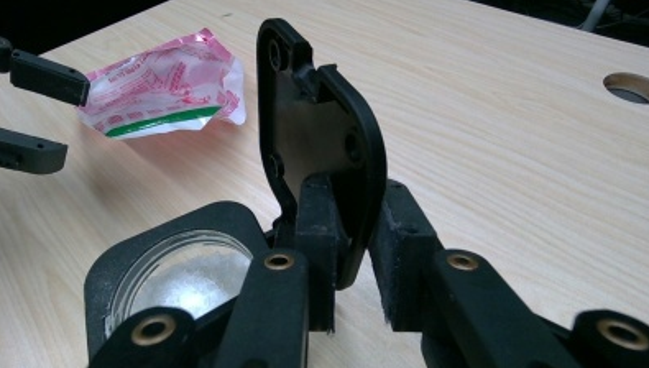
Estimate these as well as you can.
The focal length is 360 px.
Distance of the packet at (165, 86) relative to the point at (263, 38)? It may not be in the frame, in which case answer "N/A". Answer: ~25.6 cm
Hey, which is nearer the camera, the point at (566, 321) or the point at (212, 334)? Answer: the point at (212, 334)
